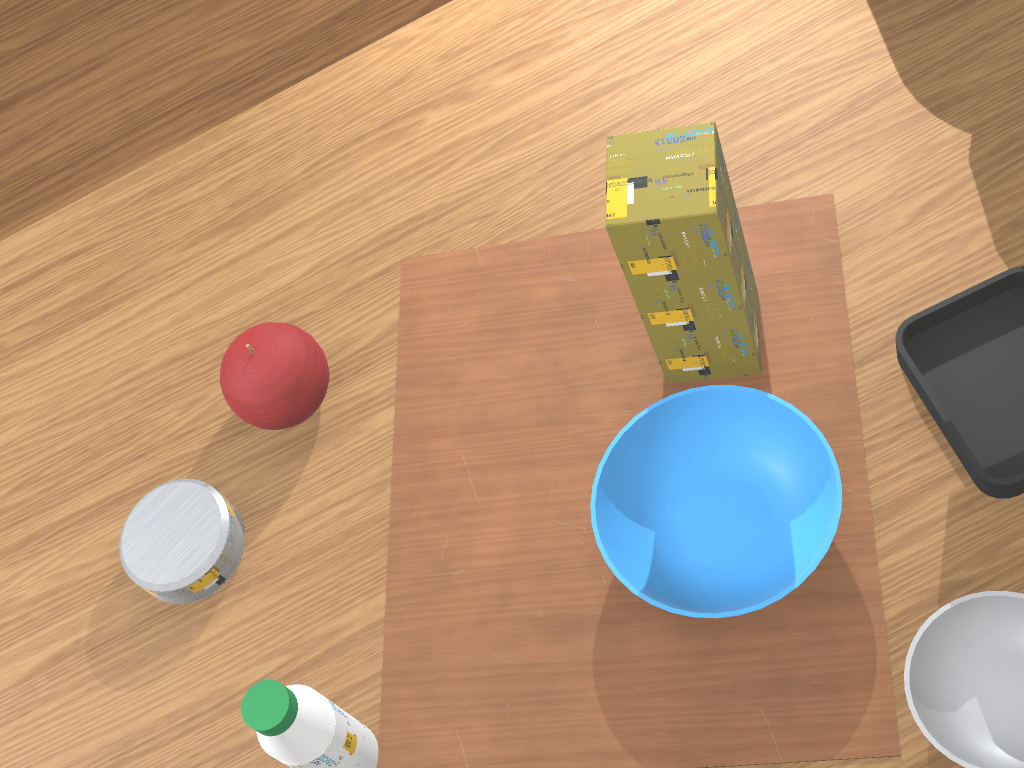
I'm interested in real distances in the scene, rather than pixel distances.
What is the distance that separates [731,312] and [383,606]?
308 millimetres

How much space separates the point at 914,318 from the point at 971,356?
0.044m

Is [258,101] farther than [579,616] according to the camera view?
Yes

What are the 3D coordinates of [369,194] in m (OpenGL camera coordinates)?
(-0.114, 0.151, -1.158)

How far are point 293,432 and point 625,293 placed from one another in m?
0.265

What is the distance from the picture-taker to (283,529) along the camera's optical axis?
3.404 feet

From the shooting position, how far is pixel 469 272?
43.07 inches

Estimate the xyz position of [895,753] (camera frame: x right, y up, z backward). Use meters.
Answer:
(0.225, -0.217, -0.851)

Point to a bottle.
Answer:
[306, 728]

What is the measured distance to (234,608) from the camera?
1.019 meters

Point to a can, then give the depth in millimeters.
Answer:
(182, 541), 1014 millimeters

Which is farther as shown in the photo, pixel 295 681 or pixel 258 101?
pixel 258 101

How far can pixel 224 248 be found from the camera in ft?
3.851

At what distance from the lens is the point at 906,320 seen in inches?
37.55

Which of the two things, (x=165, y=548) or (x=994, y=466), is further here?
(x=165, y=548)

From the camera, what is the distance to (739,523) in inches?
36.96

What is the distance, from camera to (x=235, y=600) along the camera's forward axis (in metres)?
1.021

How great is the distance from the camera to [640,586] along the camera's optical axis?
0.905 m

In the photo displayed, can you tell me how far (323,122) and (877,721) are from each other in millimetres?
658
